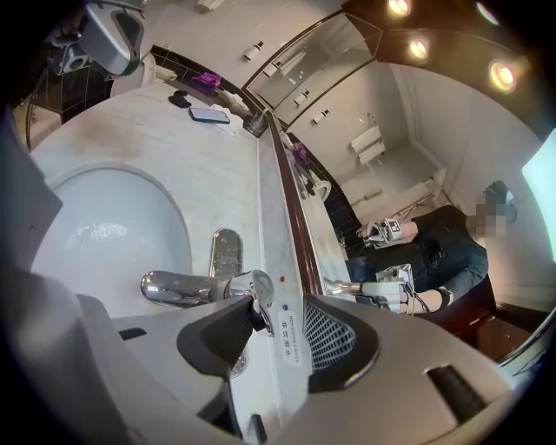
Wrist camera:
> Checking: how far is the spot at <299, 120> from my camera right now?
Roughly 40.2 in
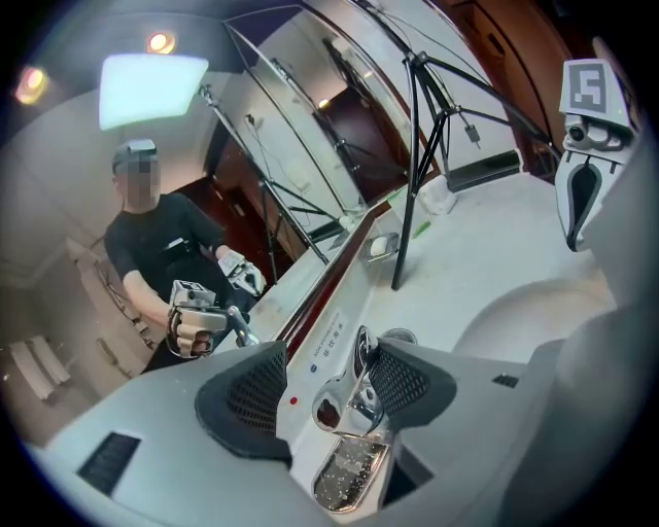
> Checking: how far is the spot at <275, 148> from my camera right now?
Roughly 28.7 in
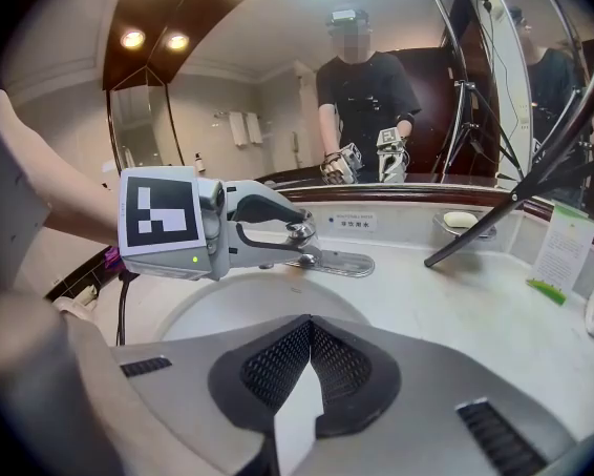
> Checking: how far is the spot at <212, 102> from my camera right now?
Roughly 46.5 in
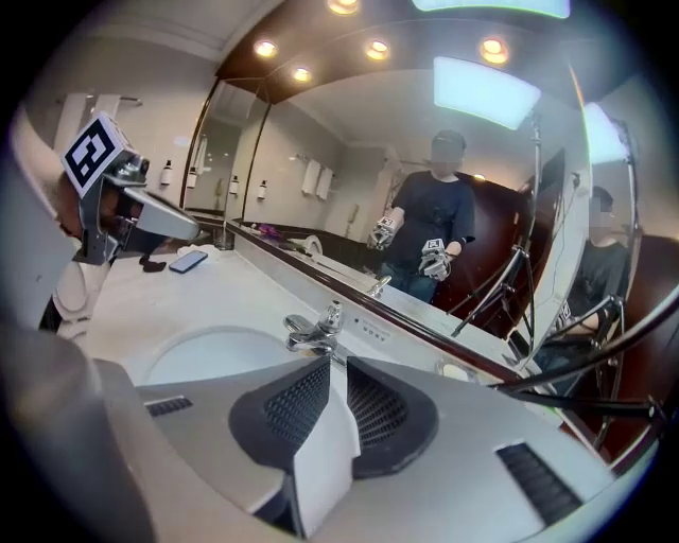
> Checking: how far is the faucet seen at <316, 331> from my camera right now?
Roughly 12.6 in
